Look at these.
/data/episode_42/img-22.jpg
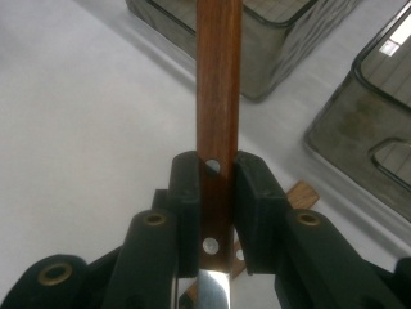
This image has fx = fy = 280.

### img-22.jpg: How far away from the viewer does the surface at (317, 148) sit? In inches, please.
About 7.4 in.

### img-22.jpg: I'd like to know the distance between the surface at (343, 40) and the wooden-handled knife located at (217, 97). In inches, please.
About 7.7 in.

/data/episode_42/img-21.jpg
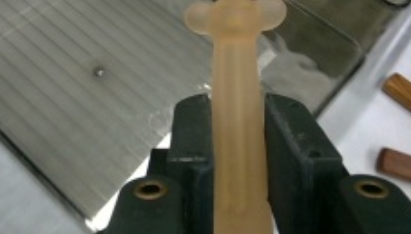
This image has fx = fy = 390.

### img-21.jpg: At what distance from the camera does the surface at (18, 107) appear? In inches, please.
About 9.7 in.

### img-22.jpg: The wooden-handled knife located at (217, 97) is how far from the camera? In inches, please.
About 3.2 in.

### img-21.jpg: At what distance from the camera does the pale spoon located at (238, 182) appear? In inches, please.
About 3.2 in.

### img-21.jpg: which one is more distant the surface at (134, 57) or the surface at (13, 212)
The surface at (134, 57).

